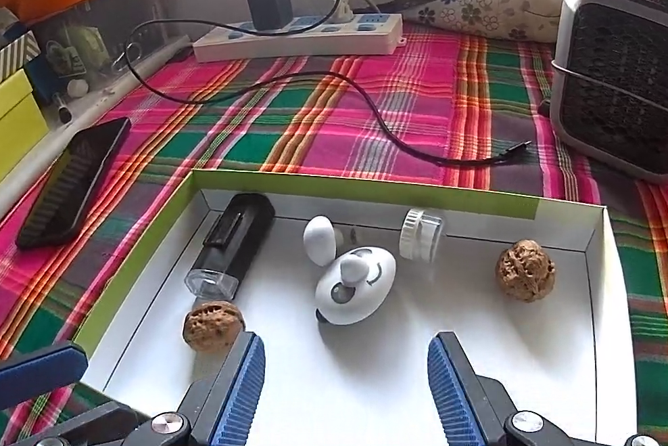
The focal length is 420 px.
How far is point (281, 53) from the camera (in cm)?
44.0
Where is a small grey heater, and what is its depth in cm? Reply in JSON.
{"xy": [637, 82], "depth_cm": 19.8}
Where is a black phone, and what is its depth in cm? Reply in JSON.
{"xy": [76, 183], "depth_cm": 30.5}
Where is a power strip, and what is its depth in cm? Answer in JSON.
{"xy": [299, 38], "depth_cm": 42.2}
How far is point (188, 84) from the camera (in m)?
0.433
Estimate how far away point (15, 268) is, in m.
0.261
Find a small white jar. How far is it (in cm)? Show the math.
Pixel: (420, 234)
Endpoints: (414, 260), (425, 212)
Apparent size = sqrt((425 - 414)**2 + (260 - 212)**2) = 49 px
True size ~ 2.5 cm
Distance = focal length * true size / apparent size = 420 * 2.5 / 49 = 21.4 cm
